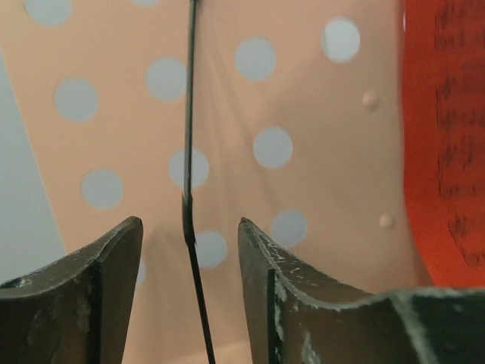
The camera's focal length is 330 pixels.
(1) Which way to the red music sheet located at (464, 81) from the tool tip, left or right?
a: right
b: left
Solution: a: right
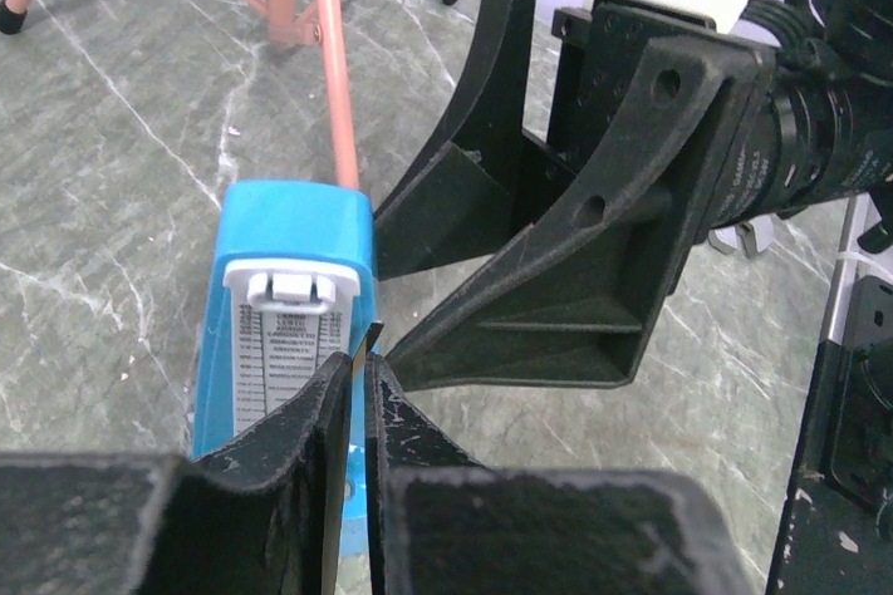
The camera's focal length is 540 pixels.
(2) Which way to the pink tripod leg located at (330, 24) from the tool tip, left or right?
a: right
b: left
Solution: b: left
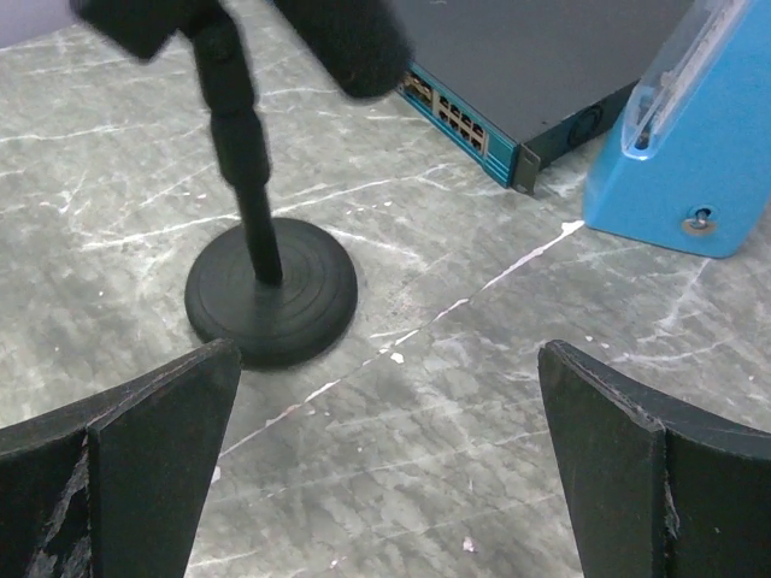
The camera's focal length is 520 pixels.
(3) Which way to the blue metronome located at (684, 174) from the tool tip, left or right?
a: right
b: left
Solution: a: right
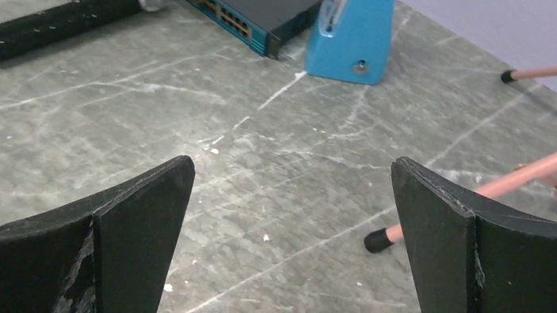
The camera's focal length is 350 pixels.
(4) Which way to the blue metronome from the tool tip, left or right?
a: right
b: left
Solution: a: right
